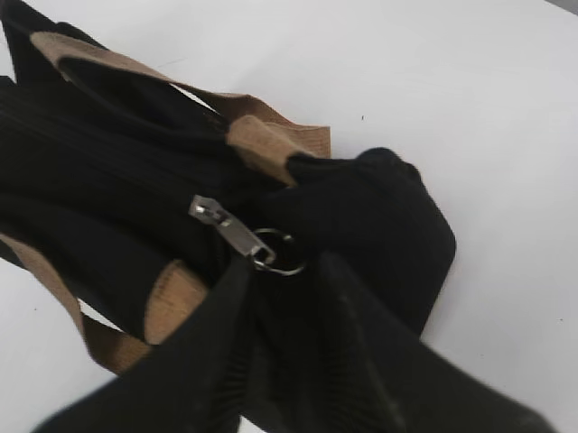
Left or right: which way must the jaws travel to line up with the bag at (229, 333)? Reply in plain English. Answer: Going by the photo, left.
